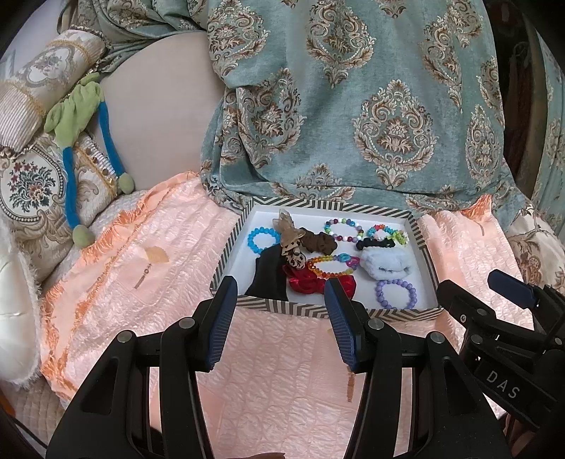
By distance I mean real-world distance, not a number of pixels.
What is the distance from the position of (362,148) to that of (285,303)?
37.7 centimetres

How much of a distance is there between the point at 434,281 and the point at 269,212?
33.5cm

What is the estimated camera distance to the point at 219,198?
480 mm

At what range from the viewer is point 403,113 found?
0.395 metres

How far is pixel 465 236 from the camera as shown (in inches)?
13.51

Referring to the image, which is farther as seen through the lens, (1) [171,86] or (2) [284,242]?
(1) [171,86]

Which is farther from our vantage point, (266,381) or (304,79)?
(304,79)

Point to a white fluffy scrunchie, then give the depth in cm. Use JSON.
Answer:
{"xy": [387, 265], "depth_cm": 28.9}

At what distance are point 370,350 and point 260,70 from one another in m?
0.520

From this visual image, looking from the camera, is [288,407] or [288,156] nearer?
[288,407]

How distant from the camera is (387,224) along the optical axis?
0.407m

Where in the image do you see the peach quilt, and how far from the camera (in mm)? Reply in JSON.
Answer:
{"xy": [124, 268], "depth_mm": 338}

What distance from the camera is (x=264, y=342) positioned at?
245 millimetres

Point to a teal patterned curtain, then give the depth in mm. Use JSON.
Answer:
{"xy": [353, 106], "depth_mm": 416}

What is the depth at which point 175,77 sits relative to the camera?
44.1 centimetres

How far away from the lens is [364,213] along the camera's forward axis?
0.409 metres

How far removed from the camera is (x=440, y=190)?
1.414 feet

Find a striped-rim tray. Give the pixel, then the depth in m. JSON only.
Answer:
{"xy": [318, 311], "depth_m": 0.256}

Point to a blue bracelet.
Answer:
[260, 240]

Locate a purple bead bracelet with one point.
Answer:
(396, 293)

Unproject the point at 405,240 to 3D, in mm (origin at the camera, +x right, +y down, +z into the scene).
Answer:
(236, 18, 360)

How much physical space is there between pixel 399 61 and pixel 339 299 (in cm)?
55.8

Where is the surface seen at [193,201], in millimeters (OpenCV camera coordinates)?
(-209, -72, 496)
